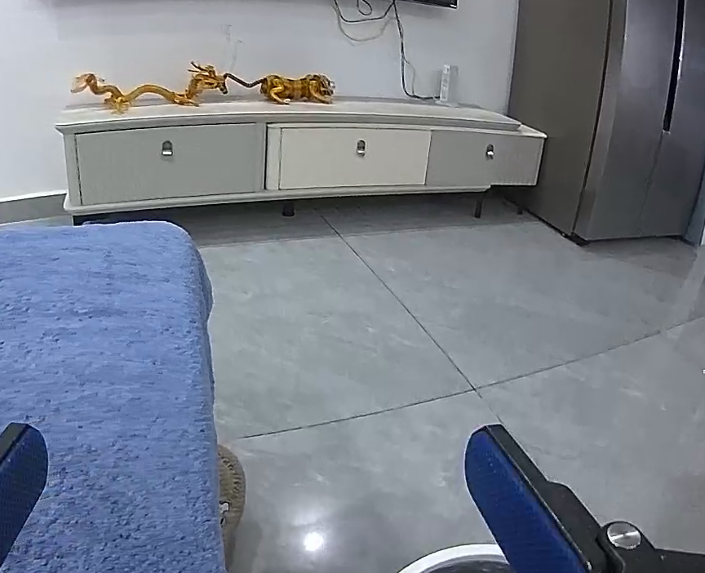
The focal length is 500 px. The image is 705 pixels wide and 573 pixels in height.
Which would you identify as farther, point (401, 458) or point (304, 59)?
point (304, 59)

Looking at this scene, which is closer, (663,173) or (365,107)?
(365,107)

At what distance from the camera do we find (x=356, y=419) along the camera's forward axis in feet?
3.17

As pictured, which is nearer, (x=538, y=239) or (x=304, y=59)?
(x=304, y=59)

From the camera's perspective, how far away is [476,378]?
113.0 centimetres

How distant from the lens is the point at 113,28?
137.5 centimetres

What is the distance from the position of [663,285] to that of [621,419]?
101.0cm

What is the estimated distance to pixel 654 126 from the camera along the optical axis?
1.77m

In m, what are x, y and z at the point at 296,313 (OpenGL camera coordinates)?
(-0.141, -0.067, -1.265)

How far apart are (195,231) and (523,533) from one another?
1.64m

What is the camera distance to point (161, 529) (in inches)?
8.36

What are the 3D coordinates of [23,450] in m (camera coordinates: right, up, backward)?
(-0.070, -0.037, -0.088)

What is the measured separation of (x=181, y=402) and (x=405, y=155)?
158.5cm

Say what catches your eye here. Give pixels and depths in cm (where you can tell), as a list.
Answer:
- fridge [624, 37]: 150.3 cm
- TV cabinet [306, 160]: 161.5 cm
- slipper [230, 486]
- round white trash bin [436, 564]: 42.6 cm

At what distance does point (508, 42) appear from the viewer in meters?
2.02

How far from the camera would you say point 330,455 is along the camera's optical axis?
876 millimetres

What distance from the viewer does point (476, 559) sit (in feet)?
1.44

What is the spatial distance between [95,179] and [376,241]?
0.94 meters
